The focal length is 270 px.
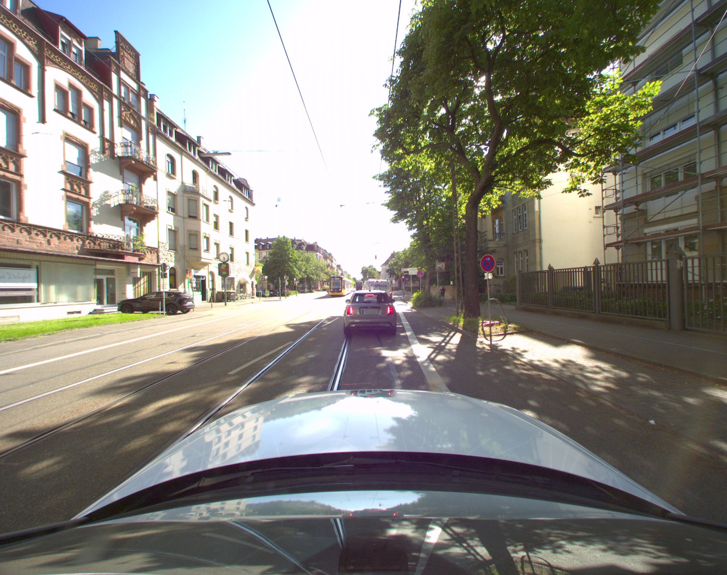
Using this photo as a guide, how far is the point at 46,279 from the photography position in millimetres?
15143

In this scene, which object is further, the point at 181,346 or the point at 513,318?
the point at 513,318

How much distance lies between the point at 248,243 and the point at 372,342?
1577 inches

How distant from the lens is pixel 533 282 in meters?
13.7

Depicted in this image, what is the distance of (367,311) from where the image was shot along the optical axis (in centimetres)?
848

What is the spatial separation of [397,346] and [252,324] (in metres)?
7.60

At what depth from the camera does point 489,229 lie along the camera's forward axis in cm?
2700

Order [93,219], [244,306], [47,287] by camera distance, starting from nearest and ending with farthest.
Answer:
1. [47,287]
2. [93,219]
3. [244,306]

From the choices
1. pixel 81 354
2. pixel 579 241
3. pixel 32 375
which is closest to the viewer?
pixel 32 375

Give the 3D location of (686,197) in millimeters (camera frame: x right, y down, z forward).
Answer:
(14228, -3906, 12174)

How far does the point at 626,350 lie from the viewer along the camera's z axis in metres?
5.73

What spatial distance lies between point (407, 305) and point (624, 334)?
17.0 metres

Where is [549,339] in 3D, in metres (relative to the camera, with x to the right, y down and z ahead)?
(5.00, 1.47, 7.50)

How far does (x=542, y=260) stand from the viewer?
22363 mm

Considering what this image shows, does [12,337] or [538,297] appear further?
[538,297]

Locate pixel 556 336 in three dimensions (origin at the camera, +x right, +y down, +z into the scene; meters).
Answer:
(5.27, 1.39, 7.63)

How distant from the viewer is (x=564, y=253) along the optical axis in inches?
882

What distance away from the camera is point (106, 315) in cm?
1507

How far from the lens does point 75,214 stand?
17.0m

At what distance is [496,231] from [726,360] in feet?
94.3

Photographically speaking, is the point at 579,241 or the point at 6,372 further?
the point at 579,241

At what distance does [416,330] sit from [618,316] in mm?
6602

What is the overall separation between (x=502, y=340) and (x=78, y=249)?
23864 millimetres
